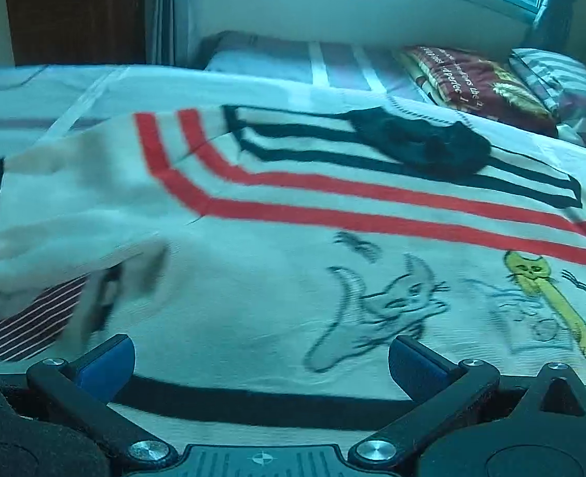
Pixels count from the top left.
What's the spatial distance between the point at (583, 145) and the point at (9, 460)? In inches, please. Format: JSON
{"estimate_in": 66.0}
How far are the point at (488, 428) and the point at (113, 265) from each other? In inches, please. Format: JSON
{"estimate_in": 8.0}
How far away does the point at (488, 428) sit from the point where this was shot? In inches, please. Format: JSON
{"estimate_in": 2.5}
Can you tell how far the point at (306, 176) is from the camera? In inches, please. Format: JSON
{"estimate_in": 11.8}
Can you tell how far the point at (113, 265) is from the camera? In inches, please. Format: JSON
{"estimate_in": 8.2}
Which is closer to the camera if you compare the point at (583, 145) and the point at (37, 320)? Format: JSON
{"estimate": "point at (37, 320)"}
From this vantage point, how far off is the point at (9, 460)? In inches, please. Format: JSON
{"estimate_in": 1.8}
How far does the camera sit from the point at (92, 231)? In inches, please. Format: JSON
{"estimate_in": 8.5}
